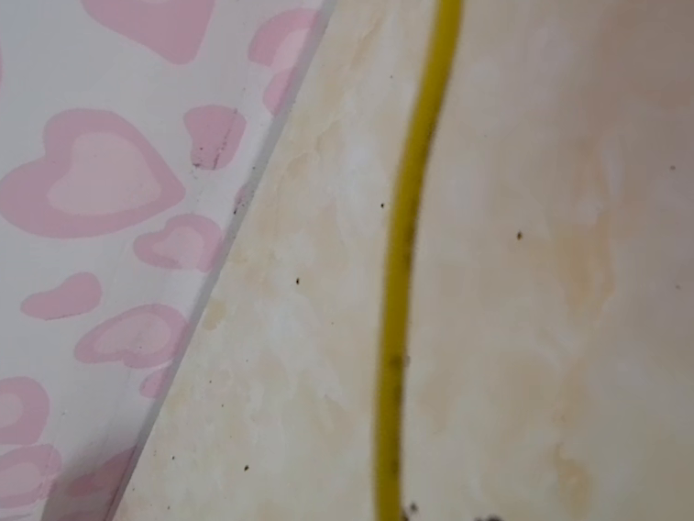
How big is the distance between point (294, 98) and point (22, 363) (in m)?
0.224

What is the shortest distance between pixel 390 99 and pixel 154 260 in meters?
0.196

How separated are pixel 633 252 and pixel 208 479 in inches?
10.10

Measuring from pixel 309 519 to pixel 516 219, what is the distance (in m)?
0.147

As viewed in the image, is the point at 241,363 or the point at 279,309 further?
the point at 241,363

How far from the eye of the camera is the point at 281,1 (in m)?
0.264

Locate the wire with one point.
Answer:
[411, 184]

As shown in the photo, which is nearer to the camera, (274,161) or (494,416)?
(494,416)

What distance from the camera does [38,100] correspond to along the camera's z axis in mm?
262

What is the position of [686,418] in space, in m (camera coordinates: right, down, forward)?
(0.070, 0.031, 0.121)

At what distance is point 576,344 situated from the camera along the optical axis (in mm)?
143

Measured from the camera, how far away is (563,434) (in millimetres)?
147

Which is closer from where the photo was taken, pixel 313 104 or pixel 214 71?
pixel 313 104

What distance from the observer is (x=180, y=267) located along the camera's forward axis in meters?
0.365

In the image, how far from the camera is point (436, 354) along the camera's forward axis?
18.5 cm

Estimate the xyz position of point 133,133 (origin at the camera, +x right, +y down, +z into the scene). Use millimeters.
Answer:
(-93, -54, 289)

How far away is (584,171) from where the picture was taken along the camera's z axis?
5.51 inches

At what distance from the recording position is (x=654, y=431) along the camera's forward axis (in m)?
0.127
